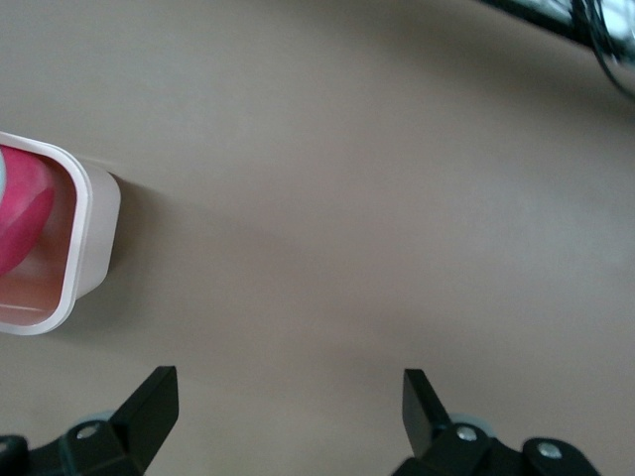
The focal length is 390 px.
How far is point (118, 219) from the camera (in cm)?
59.6
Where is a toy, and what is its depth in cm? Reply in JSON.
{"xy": [22, 213], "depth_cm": 43.9}
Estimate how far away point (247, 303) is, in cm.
61.8
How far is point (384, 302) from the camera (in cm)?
62.4
